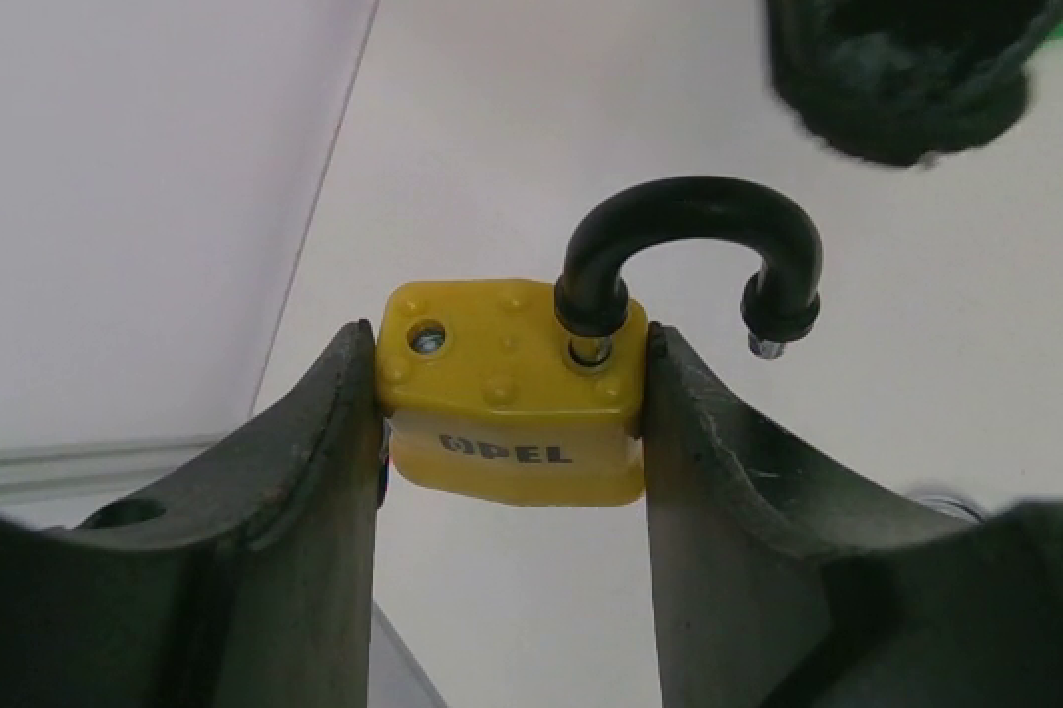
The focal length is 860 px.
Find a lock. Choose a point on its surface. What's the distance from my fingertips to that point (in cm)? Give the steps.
Where the fingertips would meet: pixel (519, 340), depth ≈ 14.9 cm
Lock: pixel (509, 403), depth ≈ 13.4 cm
Forward = object depth - fingertip depth = 13.4 - 14.9 = -1.5 cm
Right of the fingertips ≈ -0.1 cm
Down from the fingertips ≈ 0.8 cm
Distance = √(forward² + right² + down²) = √((-1.5)² + (-0.1)² + 0.8²) = 1.7 cm
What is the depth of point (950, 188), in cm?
36.2
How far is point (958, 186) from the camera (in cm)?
35.9
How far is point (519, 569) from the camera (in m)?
0.53
